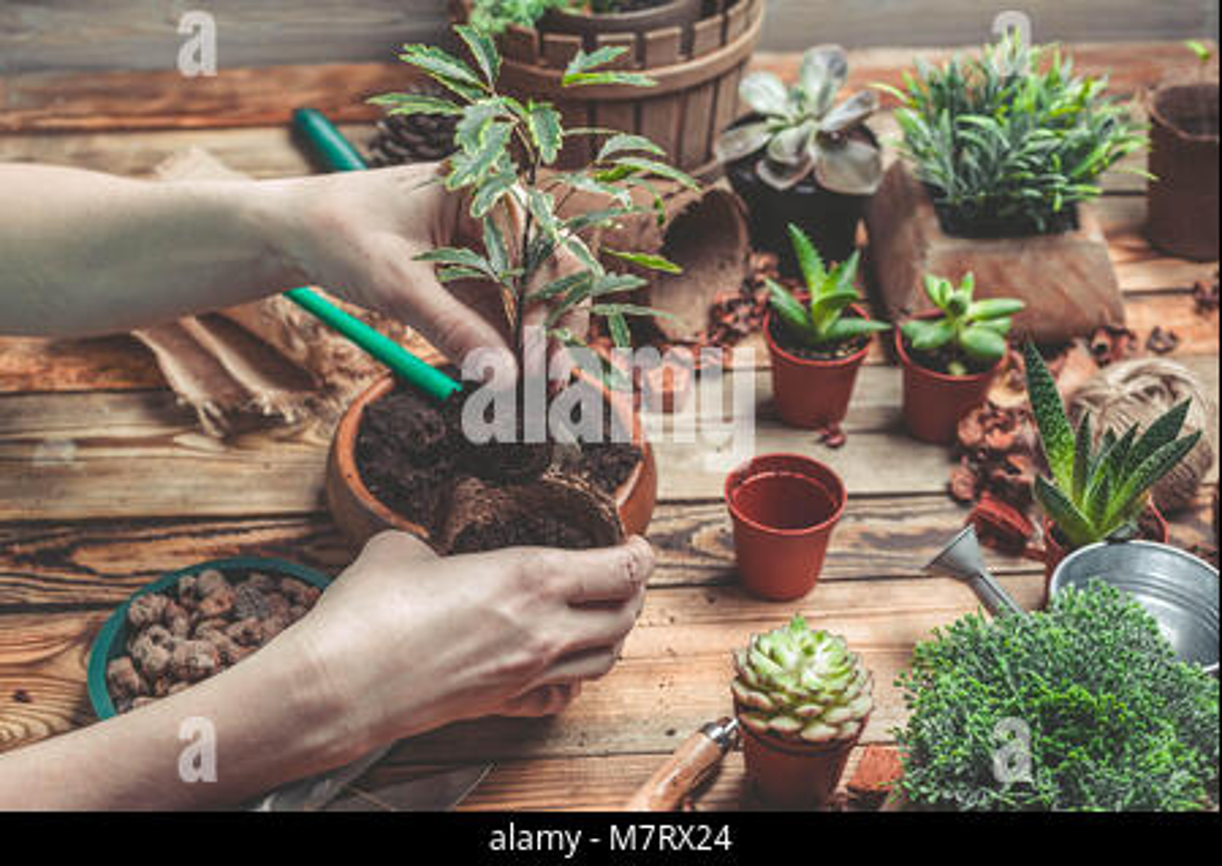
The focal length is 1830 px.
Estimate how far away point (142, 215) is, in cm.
89.0
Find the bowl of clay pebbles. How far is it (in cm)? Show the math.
Pixel: (194, 628)
Opposite edges: (90, 682), (316, 571)
Size in the image = √((316 - 90)² + (682 - 571)²) = 252 px
Real size ≈ 11.9 cm
Distance from the camera = focal length × real size / size in the image = 1830 × 11.9 / 252 = 86.4 cm
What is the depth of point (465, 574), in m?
0.786
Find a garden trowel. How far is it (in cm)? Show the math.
Pixel: (381, 799)
Opposite edges: (253, 807), (482, 780)
Size in the image = √((482 - 253)² + (807 - 780)²) = 231 px
Real size ≈ 10.4 cm
Distance from the camera = focal length × real size / size in the image = 1830 × 10.4 / 231 = 82.4 cm
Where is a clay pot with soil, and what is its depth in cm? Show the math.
Pixel: (473, 481)
Opposite edges: (327, 465), (655, 495)
Size in the image = √((655 - 327)² + (495 - 465)²) = 329 px
Real size ≈ 16.2 cm
Distance from the camera = focal length × real size / size in the image = 1830 × 16.2 / 329 = 90.1 cm
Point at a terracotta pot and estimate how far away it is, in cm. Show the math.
Pixel: (384, 517)
Opposite edges: (327, 476), (655, 479)
Size in the image = √((655 - 327)² + (479 - 476)²) = 328 px
Real size ≈ 16.3 cm
Distance from the camera = focal length × real size / size in the image = 1830 × 16.3 / 328 = 90.9 cm
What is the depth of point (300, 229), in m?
0.868
